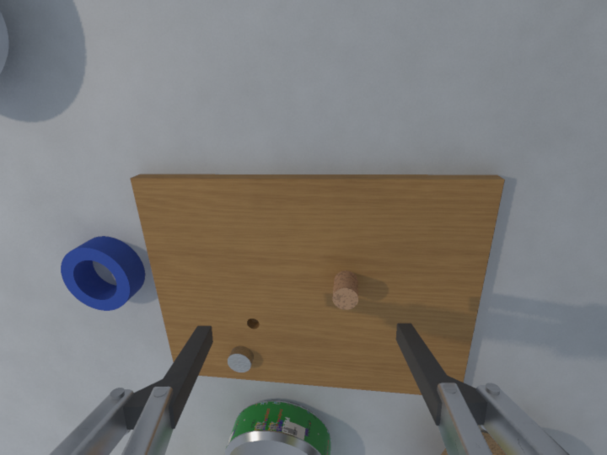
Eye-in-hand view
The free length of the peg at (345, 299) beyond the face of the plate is 0.8 inches.
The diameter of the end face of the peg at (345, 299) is 0.6 inches.
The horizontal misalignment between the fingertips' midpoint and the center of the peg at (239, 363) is 3.6 inches.
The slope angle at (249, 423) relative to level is 90°.
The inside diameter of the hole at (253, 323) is 0.4 inches.
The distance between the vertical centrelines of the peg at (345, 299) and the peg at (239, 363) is 4.0 inches.
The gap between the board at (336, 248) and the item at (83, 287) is 0.5 inches.
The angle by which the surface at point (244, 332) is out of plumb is 90°.
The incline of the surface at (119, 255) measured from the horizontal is 90°.
